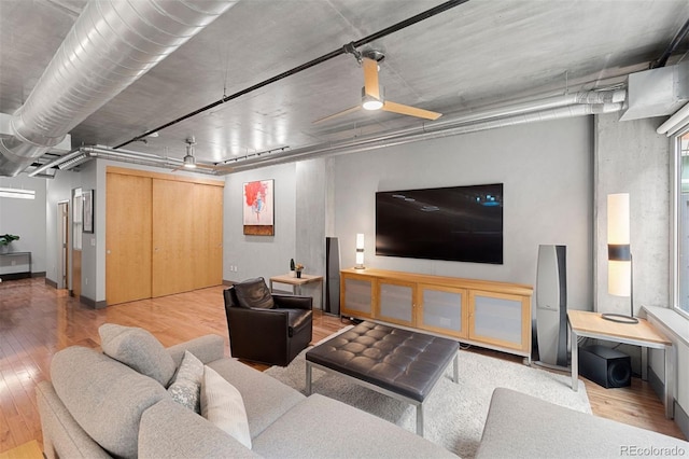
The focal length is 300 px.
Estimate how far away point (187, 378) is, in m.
1.439
